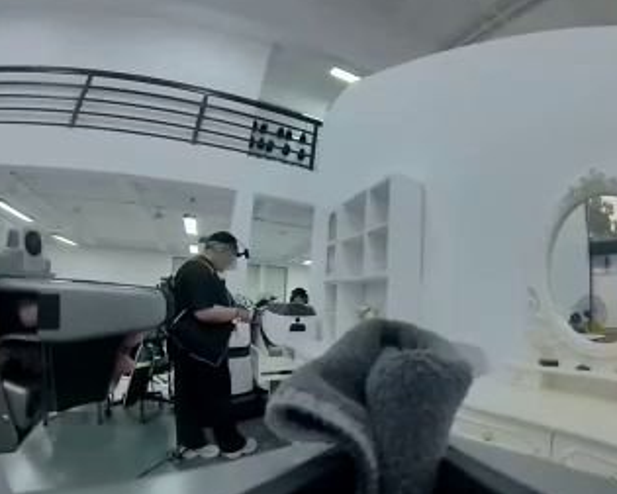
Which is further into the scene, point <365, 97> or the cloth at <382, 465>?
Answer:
point <365, 97>
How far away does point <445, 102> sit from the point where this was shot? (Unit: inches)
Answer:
about 67.7 inches
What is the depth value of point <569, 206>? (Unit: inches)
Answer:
about 34.3 inches
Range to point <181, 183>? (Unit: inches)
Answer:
about 143.1 inches
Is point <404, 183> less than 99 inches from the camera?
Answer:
yep
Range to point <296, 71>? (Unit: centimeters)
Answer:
about 477.9 centimeters
